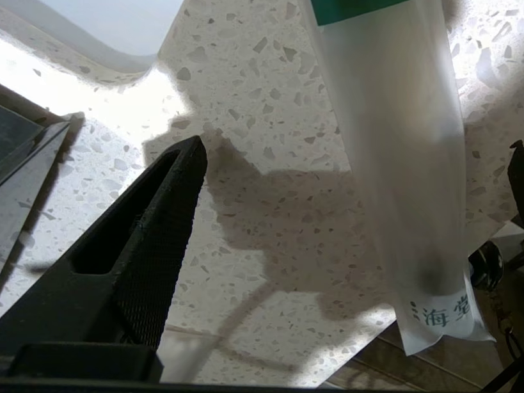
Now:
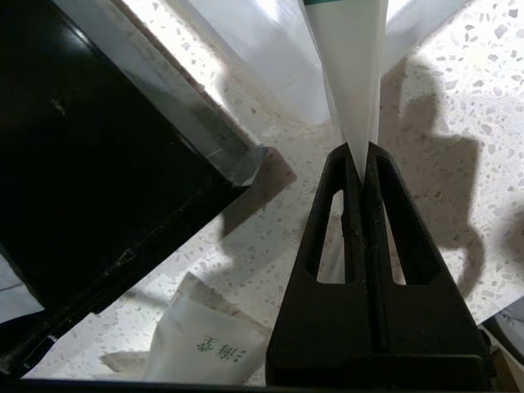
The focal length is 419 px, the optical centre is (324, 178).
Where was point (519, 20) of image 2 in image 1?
out of view
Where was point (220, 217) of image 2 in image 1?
hidden
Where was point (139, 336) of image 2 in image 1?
hidden
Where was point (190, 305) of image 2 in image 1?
hidden
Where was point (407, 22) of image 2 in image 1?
out of view
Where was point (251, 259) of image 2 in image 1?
hidden
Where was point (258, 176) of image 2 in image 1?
hidden
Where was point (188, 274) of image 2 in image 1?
hidden
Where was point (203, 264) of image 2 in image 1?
hidden
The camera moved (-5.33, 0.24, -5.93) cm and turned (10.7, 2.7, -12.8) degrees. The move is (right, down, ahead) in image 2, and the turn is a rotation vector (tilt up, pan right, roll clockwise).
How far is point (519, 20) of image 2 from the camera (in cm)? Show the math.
In image 1: out of view, so can't triangulate
Estimated depth: about 17.2 cm
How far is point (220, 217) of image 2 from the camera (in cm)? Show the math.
In image 1: hidden, so can't triangulate
Estimated depth: about 20.3 cm
